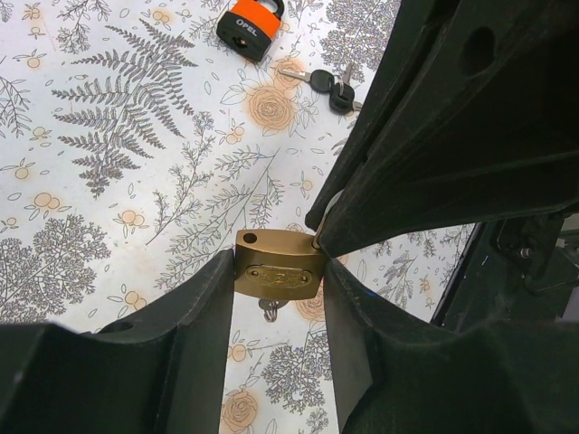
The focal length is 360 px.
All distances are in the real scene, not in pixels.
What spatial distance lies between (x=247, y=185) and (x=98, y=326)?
15.5cm

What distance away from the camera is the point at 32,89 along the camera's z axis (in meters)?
0.265

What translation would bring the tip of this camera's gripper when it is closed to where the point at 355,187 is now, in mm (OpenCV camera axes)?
(24, -28, -39)

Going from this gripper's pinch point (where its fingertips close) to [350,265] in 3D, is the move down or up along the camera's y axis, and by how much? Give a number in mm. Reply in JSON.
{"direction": "down", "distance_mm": 22}

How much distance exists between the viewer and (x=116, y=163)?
27.4cm

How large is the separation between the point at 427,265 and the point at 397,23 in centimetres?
28.0

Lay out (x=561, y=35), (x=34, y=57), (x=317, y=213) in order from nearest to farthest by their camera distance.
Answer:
(x=561, y=35)
(x=317, y=213)
(x=34, y=57)

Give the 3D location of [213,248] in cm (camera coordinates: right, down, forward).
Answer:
(-5.5, 2.2, 28.4)

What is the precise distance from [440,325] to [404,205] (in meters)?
0.266

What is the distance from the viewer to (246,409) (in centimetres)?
27.0

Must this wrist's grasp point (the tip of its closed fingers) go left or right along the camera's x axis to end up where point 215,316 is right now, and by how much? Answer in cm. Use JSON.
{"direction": "left", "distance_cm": 1.7}

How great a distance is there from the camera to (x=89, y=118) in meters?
0.273

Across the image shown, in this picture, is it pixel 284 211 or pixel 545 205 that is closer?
pixel 545 205

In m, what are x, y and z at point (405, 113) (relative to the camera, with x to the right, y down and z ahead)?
(0.032, -0.028, 0.092)

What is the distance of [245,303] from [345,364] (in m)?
0.204

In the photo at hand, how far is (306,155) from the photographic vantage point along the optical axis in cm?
32.1

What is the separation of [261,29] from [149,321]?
29.1 cm

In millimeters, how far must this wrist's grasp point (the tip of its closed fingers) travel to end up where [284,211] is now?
159

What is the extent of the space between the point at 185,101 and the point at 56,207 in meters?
0.130

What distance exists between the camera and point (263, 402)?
27.5 centimetres

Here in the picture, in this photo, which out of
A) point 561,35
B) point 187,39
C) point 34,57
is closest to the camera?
point 561,35

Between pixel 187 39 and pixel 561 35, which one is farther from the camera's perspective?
pixel 187 39

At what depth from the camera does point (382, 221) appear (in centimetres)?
11.8

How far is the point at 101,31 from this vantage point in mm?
287

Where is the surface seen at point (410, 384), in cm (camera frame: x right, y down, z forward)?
(1.9, 2.4, 5.2)

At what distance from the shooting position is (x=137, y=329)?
0.073m
